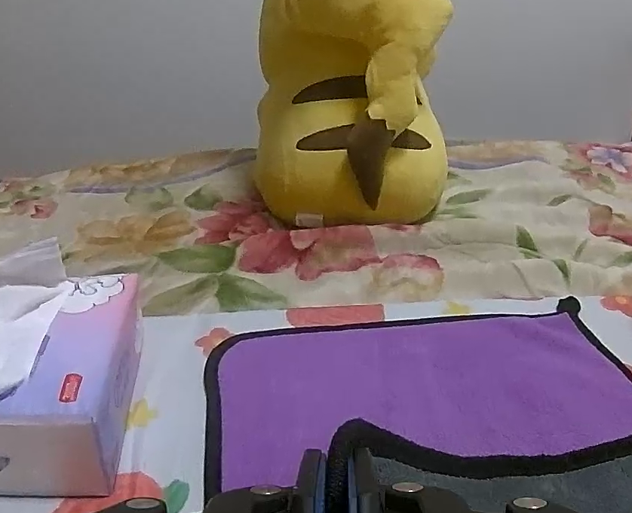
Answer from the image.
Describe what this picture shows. A robot gripper is holding the edge of a purple and grey cloth with black trim, with a tissue box to the left and a yellow plush toy behind it on floral fabric.
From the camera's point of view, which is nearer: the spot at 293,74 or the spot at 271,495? the spot at 271,495
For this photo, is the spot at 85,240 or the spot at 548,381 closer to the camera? the spot at 548,381
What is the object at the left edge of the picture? A box of tissues
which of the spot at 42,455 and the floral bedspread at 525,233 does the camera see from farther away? the floral bedspread at 525,233
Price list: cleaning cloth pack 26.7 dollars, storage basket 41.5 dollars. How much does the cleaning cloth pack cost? The cleaning cloth pack costs 26.7 dollars.
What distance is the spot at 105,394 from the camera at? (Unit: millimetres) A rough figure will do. 260 mm
